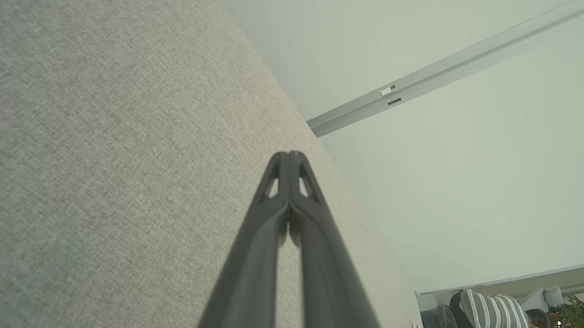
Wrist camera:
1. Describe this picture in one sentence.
A closed grey gripper points toward a large speckled grey-beige surface, with a pale wall crossed by a grey strip to the right and some striped and dark items in the lower right corner.
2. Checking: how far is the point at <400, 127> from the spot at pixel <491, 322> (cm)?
They're about 295 centimetres apart.
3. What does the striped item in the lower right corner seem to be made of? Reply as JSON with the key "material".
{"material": "fabric"}
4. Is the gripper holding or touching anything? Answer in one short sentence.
No, the gripper's fingers are closed and don't appear to be holding or touching anything.
